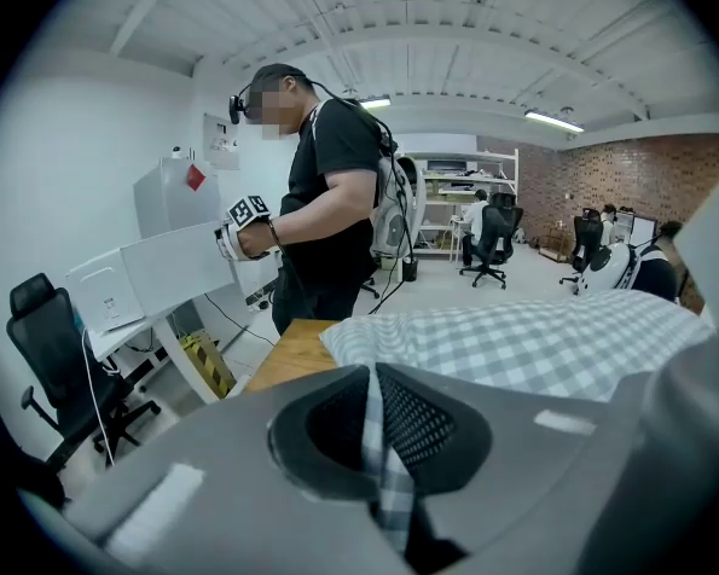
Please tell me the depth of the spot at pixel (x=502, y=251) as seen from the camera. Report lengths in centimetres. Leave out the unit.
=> 166.8
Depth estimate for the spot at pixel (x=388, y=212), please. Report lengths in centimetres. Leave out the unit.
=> 54.3
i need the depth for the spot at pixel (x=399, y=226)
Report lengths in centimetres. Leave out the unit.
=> 56.3
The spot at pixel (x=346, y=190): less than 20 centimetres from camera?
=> no
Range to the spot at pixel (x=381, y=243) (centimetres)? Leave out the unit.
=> 58.4
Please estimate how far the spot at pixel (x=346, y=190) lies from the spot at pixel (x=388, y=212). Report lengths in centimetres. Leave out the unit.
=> 21.3
